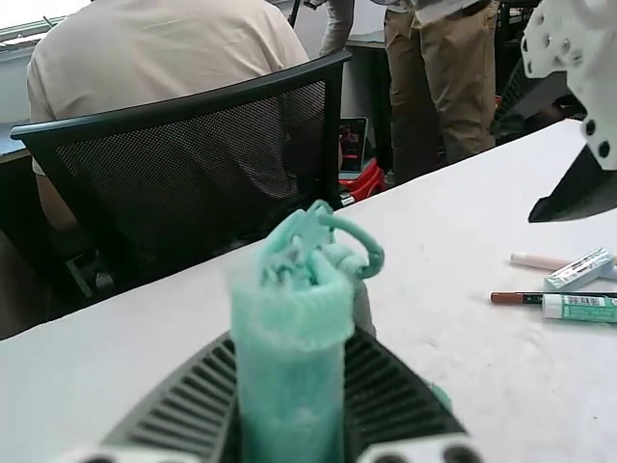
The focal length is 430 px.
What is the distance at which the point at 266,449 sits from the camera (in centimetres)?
9.3

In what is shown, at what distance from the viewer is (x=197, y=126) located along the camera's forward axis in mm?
642

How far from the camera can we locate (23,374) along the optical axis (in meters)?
0.432

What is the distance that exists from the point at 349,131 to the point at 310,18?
940mm

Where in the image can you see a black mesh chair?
(193, 174)

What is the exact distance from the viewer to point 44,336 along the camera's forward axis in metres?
0.482

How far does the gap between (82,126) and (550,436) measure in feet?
1.969

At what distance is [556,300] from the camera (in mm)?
361

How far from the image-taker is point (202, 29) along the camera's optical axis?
715 millimetres

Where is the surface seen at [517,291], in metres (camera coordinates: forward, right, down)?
(0.403, 0.192, 0.054)

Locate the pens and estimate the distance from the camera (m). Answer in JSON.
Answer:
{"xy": [528, 298], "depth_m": 0.382}

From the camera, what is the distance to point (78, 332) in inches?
18.68

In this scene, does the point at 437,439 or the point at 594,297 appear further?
the point at 594,297

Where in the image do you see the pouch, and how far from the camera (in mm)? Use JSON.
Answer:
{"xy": [288, 367], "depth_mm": 87}

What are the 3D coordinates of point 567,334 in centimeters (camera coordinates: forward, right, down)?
(35.1, 20.7, 8.1)

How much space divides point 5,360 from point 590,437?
531 millimetres

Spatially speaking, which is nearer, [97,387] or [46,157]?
[97,387]

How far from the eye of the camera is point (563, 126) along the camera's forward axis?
0.705 meters

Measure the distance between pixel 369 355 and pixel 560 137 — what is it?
2.285 feet

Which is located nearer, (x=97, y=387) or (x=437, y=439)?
(x=437, y=439)
